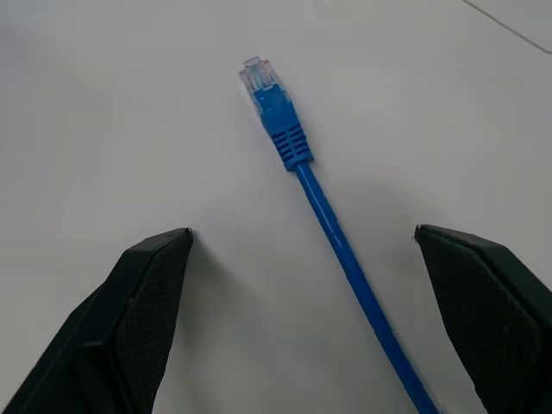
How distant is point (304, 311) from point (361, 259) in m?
0.025

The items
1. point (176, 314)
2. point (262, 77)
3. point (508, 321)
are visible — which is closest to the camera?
point (508, 321)

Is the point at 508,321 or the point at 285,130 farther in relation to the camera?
the point at 285,130

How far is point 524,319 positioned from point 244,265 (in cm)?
7.2

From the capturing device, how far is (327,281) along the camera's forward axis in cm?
10.7

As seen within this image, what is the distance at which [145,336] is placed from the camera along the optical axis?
67mm

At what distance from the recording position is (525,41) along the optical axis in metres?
0.154

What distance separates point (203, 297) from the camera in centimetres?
10.3

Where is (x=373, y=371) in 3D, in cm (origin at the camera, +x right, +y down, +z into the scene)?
(3.1, 4.9, 10.1)

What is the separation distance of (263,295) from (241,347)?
0.054ft

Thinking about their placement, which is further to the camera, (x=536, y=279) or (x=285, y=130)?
(x=285, y=130)

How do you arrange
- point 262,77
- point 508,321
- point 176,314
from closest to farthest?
point 508,321
point 176,314
point 262,77

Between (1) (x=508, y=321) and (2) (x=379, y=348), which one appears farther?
(2) (x=379, y=348)

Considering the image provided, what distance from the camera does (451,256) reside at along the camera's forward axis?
0.265 ft

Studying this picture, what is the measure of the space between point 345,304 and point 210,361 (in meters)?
0.044

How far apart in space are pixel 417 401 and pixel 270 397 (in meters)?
0.041

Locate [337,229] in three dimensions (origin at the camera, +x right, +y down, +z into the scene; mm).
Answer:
(20, 7, 104)

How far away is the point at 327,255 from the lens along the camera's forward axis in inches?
4.30

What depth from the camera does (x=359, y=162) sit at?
0.393 feet

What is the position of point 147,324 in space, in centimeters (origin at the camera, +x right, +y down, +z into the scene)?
(-2.5, 2.4, 6.8)

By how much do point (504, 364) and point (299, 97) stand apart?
0.101 metres

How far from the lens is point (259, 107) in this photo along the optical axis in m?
0.116

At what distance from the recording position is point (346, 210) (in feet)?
0.374
